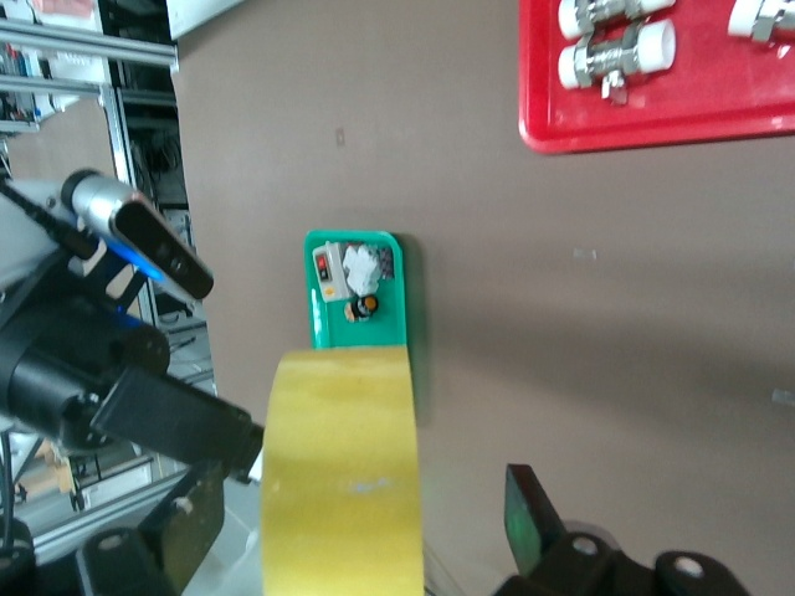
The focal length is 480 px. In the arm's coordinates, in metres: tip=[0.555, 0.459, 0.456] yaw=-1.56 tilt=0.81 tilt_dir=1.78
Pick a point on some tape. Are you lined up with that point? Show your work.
Tape: at (340, 472)
Where the gripper would land, going straight down: (369, 474)
Offset right in the picture: about -0.004 m
Offset up in the picture: about 0.003 m
Picture right, in the arm's axes = (cos(yaw), sin(yaw)) = (cos(-1.56), sin(-1.56)) = (0.011, -1.000)
Picture up, in the arm's axes = (-sin(yaw), cos(yaw)) = (1.000, 0.011)
Move = offset right * picture right + offset up * picture up = -0.004 * (0.011, -1.000) + 0.003 * (1.000, 0.011) = (0.003, 0.004) m
New position = tip + move = (0.555, 0.459) + (0.003, 0.004) = (0.558, 0.463) m
Distance to move = sqrt(0.003^2 + 0.004^2) = 0.005 m
Lined up (within 0.02 m)? 0.005 < 0.02, so yes
